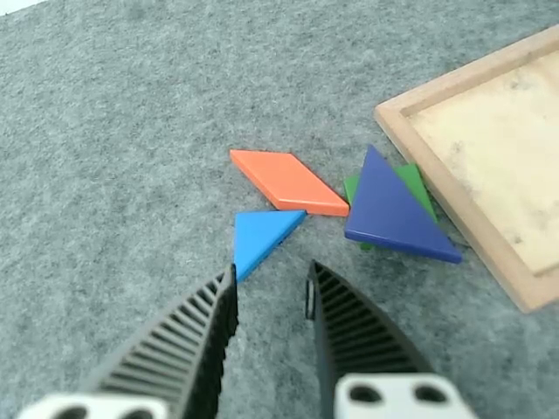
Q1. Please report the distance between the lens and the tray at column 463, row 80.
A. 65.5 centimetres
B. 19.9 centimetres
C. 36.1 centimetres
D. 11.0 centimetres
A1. B.

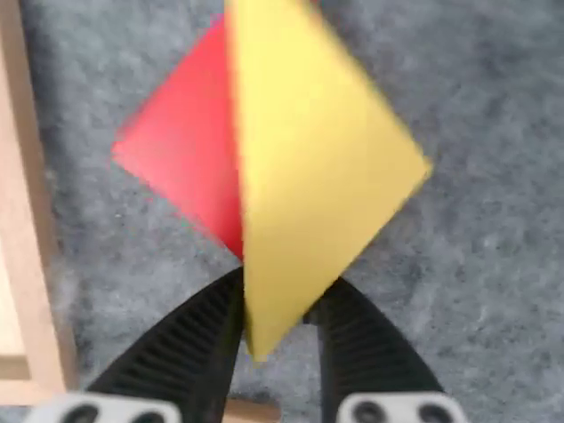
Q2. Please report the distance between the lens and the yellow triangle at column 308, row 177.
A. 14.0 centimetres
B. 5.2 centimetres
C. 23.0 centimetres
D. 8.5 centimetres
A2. D.

